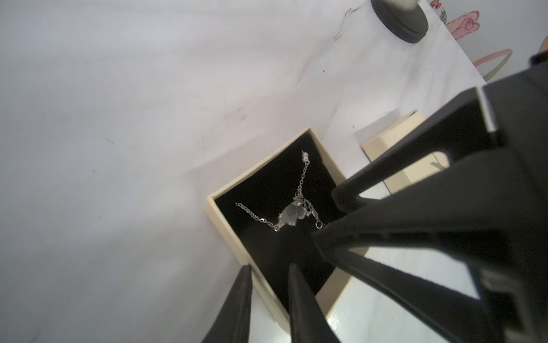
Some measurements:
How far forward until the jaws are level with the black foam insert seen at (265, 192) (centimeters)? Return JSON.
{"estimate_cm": 4.0}
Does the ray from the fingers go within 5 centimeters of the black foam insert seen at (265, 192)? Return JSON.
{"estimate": true}
